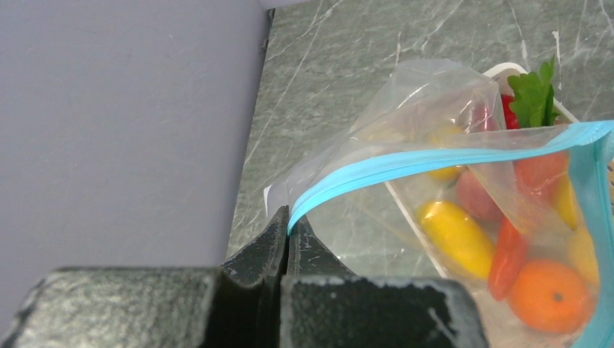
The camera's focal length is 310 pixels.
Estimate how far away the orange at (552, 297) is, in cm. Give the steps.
Real size ≈ 7.3 cm
Edges: (536, 329), (568, 267)
Apparent size = √((568 − 536)² + (329 − 267)²) = 70 px
Distance = focal length × real size ÷ apparent size = 310 × 7.3 ÷ 70 = 32.3 cm
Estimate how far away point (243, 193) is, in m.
0.595
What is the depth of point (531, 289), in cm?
32.7
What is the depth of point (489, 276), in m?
0.356
